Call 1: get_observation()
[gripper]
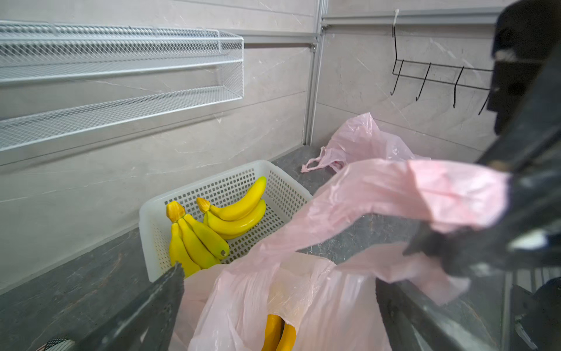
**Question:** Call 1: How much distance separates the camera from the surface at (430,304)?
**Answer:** 6.5cm

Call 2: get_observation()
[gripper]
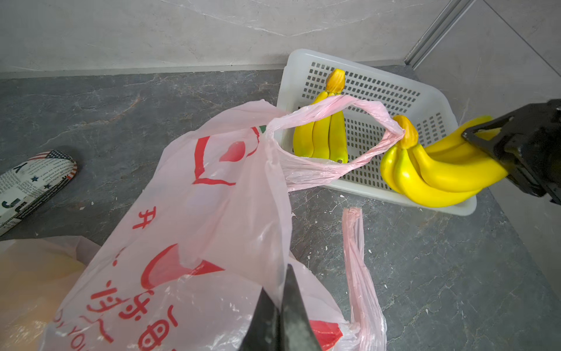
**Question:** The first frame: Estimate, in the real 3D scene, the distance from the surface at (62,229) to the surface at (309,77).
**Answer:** 90.5cm

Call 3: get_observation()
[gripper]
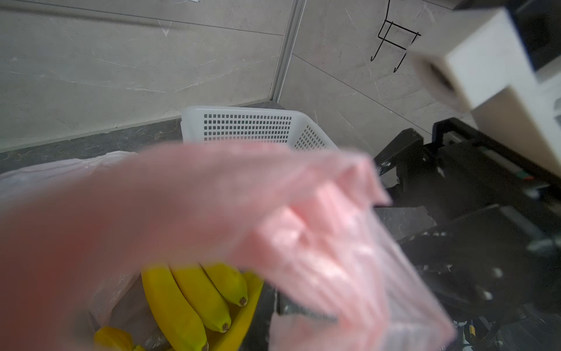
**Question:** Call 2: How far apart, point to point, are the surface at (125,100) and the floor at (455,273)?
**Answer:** 73.3cm

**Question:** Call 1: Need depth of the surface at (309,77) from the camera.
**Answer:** 86.5cm

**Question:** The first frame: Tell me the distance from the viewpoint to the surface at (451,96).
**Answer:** 56.2cm

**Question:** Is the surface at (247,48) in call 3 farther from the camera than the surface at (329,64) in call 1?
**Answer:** no

